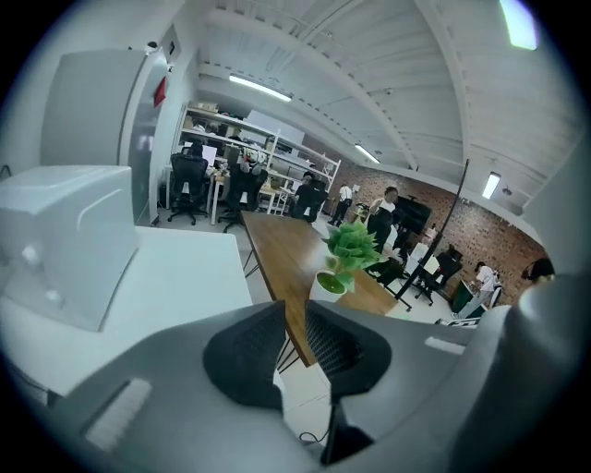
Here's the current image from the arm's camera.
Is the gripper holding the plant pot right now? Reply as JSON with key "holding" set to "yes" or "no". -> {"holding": "no"}
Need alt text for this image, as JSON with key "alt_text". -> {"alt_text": "Fisheye gripper-camera view of a busy workspace with office chairs, shelves, people and a brick wall"}
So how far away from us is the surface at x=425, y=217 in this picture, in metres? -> Roughly 3.07 m.
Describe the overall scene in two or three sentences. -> A fisheye view of an office or lab workspace, with a dark gripper in the foreground and a white boxy appliance on a white surface at left. A wooden table with a potted green plant sits in the middle. Behind it are black office chairs, cluttered shelves, several people and a brick wall.
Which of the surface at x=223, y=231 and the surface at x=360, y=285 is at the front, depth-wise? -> The surface at x=360, y=285.
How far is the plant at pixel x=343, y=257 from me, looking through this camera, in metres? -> Roughly 0.37 m.
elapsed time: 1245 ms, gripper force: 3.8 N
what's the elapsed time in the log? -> 1245 ms
